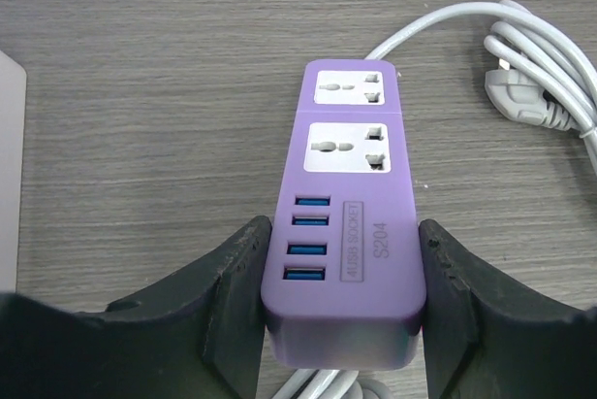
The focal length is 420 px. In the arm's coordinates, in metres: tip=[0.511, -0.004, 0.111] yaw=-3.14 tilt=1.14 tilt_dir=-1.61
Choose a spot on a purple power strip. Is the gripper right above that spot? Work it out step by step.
Purple power strip: pixel (344, 284)
Spot straight below the gripper: (341, 228)
Gap right in the image ~ 0.000 m
Gap up in the image ~ -0.020 m
Image right, in the arm's axes = (cos(yaw), sin(yaw)) = (cos(-3.14), sin(-3.14)) = (-1.000, -0.002)
Image up, in the arm's axes = (-sin(yaw), cos(yaw)) = (0.002, -1.000)
Move = gap right * image right + gap up * image up = 0.000 * (-1.000, -0.002) + (-0.020) * (0.002, -1.000) = (0.000, 0.020) m
Goal = tip + move = (0.511, -0.004) + (0.000, 0.020) = (0.511, 0.016) m
Distance to move = sqrt(0.000**2 + 0.020**2) = 0.02000 m
Lined up (within 0.02 m)? 0.02000 >= 0.02, so no
